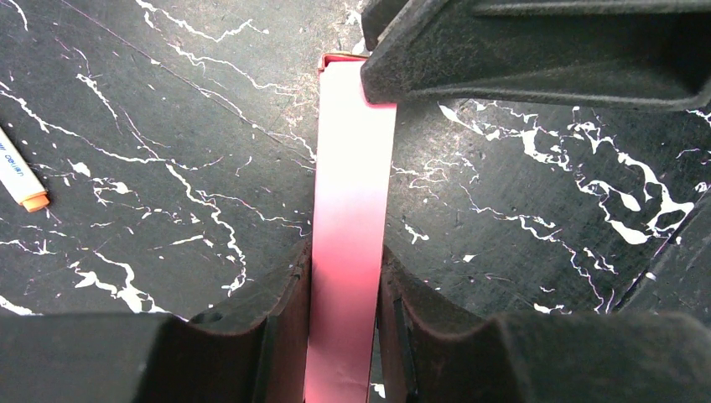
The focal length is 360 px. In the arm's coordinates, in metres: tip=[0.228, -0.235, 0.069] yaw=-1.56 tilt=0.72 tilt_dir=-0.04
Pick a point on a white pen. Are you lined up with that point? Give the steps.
White pen: pixel (28, 192)
Going straight down, the gripper lands at: (343, 248)
Error right in the picture ≈ -0.160 m
Error up in the picture ≈ 0.018 m
Picture right, in the arm's axes = (cos(yaw), sin(yaw)) = (cos(-1.56), sin(-1.56)) = (0.011, -1.000)
Picture up, in the arm's axes = (-sin(yaw), cos(yaw)) = (1.000, 0.011)
Move = error right × picture right + error up × picture up = -0.160 × (0.011, -1.000) + 0.018 × (1.000, 0.011) = (0.016, 0.160) m
New position = tip + move = (0.228, -0.235) + (0.016, 0.160) = (0.244, -0.075) m
Length of the move = √(0.016² + 0.160²) = 0.161 m
Lined up (within 0.02 m)? 0.161 ≥ 0.02, so no
